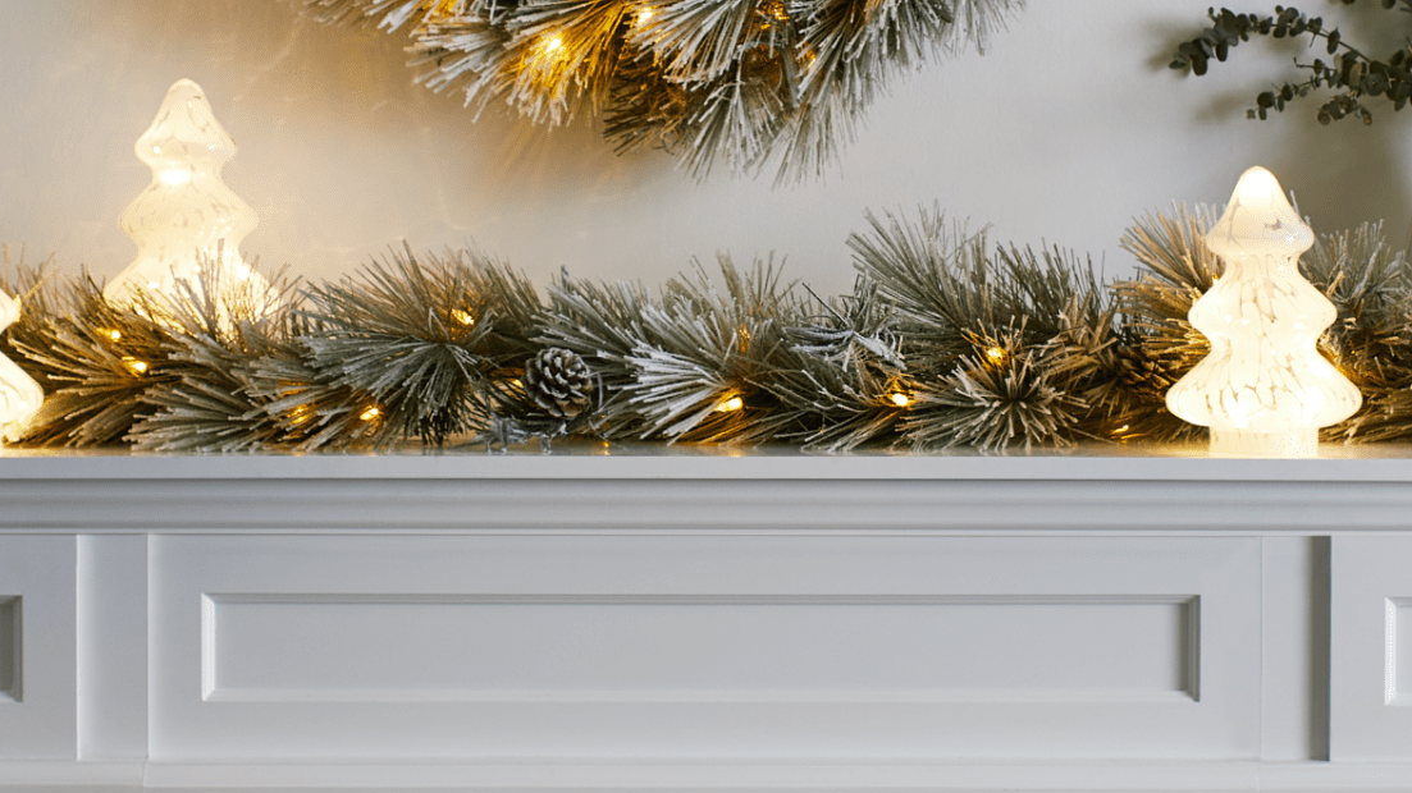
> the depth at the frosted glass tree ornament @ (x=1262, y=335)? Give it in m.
1.22m
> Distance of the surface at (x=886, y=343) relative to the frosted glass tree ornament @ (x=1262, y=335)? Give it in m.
0.25m
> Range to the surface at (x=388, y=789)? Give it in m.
1.21m
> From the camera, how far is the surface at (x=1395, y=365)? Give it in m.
1.27m
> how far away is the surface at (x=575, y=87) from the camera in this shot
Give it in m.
1.39m
